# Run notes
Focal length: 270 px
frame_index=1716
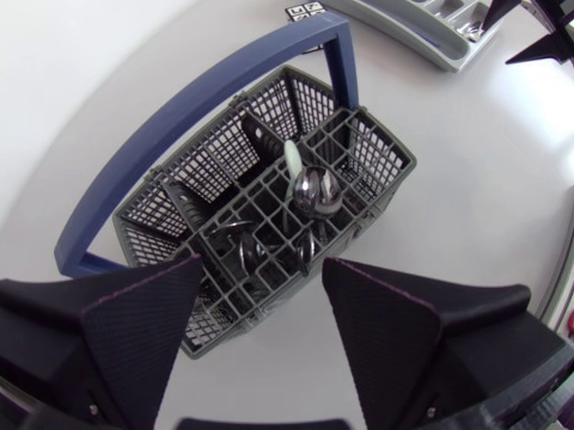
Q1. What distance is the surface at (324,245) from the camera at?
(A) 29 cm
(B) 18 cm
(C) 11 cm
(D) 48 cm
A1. B

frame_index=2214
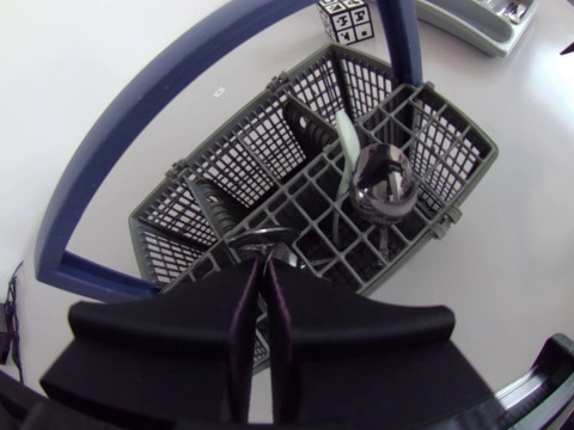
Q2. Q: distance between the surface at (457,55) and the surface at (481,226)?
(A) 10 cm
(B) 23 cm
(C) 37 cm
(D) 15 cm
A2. B

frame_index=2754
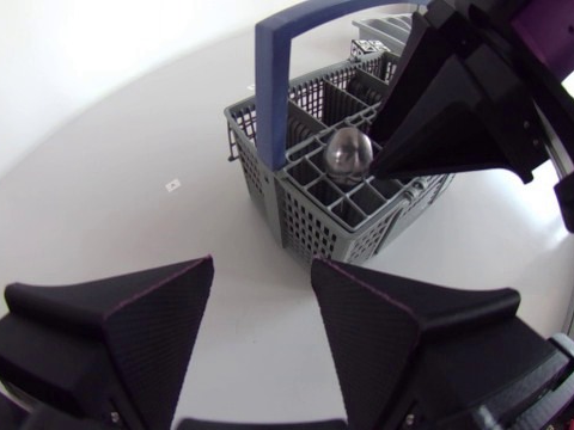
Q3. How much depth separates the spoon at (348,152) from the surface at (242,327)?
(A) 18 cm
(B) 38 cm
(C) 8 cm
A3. C

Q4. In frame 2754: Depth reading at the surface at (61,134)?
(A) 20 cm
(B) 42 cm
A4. B

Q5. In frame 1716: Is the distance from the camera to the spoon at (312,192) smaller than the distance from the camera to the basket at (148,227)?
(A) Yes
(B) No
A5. A

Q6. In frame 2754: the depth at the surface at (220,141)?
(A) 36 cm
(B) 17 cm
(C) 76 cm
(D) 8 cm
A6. A

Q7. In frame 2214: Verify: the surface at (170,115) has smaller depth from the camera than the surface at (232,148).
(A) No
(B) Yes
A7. A

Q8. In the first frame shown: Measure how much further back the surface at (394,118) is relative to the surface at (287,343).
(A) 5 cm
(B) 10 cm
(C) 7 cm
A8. A

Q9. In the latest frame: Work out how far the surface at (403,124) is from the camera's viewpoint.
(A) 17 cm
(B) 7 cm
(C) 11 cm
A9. C

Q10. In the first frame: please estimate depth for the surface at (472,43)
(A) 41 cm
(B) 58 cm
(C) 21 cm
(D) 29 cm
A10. D

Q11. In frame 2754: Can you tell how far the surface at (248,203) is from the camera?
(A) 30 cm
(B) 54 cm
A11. A

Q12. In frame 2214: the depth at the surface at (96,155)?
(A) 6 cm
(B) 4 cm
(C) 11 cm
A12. A

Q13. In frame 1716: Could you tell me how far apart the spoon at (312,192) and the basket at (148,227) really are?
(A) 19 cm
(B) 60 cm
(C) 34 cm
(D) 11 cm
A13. A

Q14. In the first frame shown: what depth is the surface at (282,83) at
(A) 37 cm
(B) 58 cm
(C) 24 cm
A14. C

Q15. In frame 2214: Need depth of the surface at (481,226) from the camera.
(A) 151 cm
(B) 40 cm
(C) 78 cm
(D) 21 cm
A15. D

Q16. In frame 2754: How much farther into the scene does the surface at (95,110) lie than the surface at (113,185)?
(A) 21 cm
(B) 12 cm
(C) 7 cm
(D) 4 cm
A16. B

